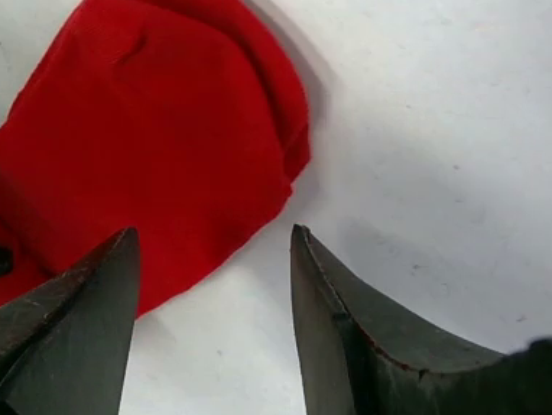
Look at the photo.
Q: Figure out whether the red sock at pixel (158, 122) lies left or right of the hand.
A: left
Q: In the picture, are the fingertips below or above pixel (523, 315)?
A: above
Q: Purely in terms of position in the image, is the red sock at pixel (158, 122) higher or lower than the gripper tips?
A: higher
